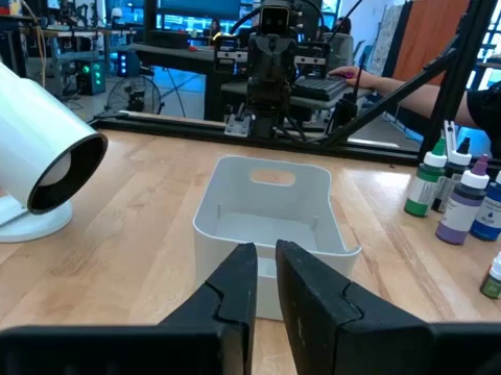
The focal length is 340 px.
**gripper has to go right for the stand @ (1, 125)? (Y/N)**
N

